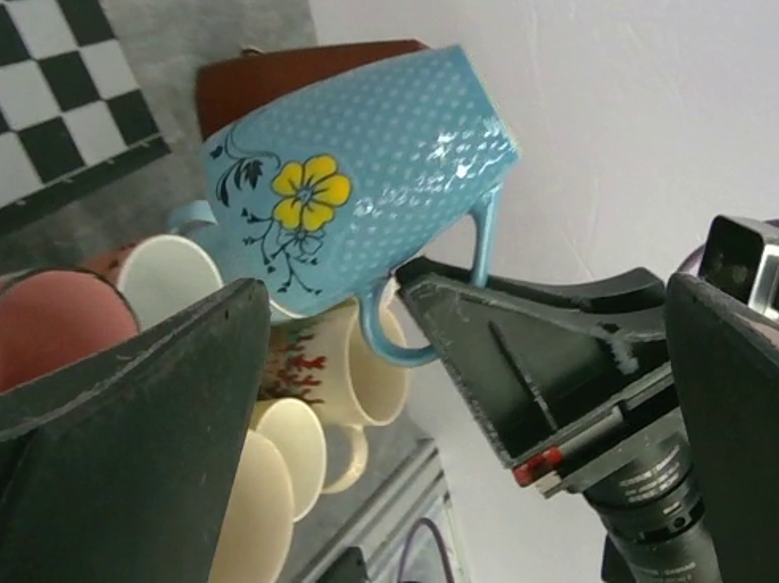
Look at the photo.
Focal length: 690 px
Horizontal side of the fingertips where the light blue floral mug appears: left
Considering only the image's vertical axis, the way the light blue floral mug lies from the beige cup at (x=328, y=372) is up.
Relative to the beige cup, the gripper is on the right.
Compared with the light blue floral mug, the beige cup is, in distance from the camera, farther.
